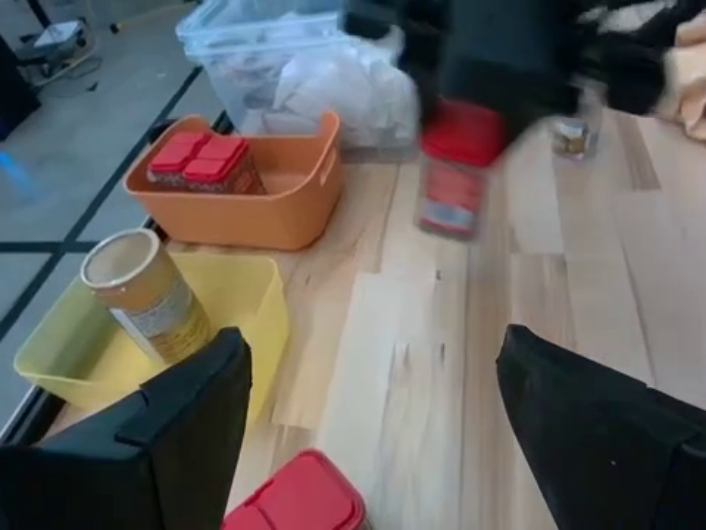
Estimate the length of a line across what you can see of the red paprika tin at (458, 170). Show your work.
True span ≈ 4.5 cm
Endpoints: (422, 159), (486, 179)
Span in pixels = √((486 − 422)² + (179 − 159)²) = 67 px
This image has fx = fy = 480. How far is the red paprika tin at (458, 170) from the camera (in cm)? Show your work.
Depth = focal length × true span ÷ span in pixels = 480 × 4.5 ÷ 67 = 32.2 cm
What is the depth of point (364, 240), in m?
0.470
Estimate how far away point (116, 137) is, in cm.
277.2
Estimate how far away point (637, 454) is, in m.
0.063
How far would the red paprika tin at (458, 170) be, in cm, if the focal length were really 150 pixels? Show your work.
Depth = focal length × true span ÷ span in pixels = 150 × 4.5 ÷ 67 = 10.1 cm
